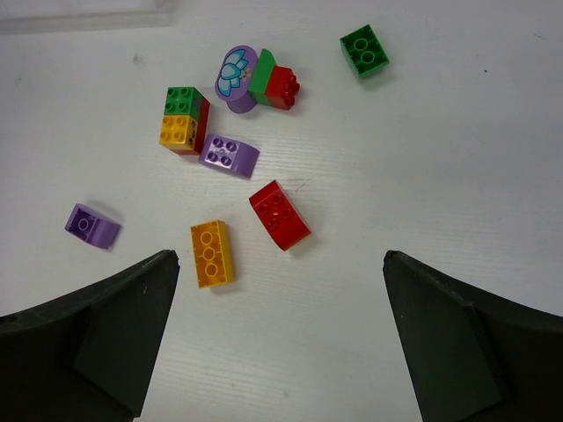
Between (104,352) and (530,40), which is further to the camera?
(530,40)

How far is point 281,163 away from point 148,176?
0.159 metres

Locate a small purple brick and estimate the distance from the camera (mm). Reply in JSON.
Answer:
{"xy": [92, 225], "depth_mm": 383}

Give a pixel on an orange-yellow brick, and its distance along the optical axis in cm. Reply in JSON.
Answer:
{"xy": [212, 253], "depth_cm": 35.2}

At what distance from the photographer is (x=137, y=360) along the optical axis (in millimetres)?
111

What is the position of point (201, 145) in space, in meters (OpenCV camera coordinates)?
(-0.085, -0.071, 0.382)

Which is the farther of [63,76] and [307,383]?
[63,76]

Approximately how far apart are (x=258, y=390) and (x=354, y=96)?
305 millimetres

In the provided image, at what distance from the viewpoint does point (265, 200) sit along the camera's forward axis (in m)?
0.319

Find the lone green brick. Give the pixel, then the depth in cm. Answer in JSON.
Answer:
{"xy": [365, 50], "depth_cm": 33.9}

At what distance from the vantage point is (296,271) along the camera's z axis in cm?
33.8

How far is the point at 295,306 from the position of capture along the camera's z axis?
1.093ft

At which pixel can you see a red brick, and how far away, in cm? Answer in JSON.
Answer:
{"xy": [280, 214], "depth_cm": 31.3}

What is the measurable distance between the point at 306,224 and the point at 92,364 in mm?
267

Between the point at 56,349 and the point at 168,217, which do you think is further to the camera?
the point at 168,217

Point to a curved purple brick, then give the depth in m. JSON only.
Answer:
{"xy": [229, 156], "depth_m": 0.356}

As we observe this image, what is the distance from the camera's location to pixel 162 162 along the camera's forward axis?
0.398 meters

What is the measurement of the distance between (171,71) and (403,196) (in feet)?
0.999

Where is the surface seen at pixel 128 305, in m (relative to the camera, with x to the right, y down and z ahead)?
(-0.046, 0.029, 0.105)

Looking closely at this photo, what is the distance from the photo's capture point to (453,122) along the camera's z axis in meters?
0.322

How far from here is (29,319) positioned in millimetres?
76

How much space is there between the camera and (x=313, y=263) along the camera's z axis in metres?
0.335
